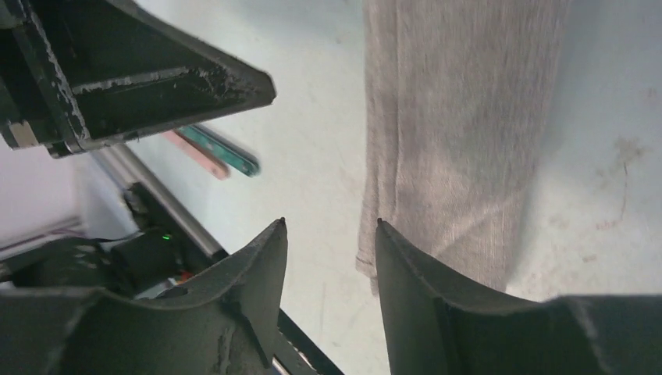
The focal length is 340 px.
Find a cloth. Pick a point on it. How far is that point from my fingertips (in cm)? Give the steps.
Where the fingertips would meet: at (330, 226), depth ≈ 14.9 cm
Cloth: at (463, 54), depth ≈ 14.6 cm
Ahead = object depth - fingertip depth = 14.6 - 14.9 = -0.3 cm
Right of the fingertips ≈ 5.8 cm
Down from the fingertips ≈ -7.5 cm
Straight-line distance = sqrt(ahead^2 + right^2 + down^2) = sqrt((-0.3)^2 + 5.8^2 + (-7.5)^2) = 9.5 cm
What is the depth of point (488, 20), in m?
0.138
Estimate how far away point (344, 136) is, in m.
0.222
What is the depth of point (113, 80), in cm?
14.4
